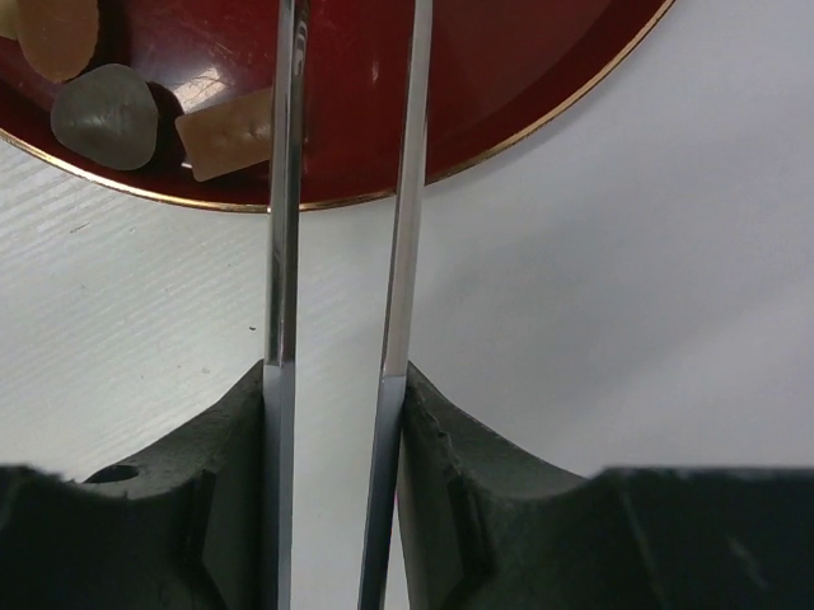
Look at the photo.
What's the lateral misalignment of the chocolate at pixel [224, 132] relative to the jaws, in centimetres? 3 cm left
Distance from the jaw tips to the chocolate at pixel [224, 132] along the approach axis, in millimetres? roughly 71 mm
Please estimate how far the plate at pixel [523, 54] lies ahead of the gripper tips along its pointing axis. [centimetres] roughly 10 cm
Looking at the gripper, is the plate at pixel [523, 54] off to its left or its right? right
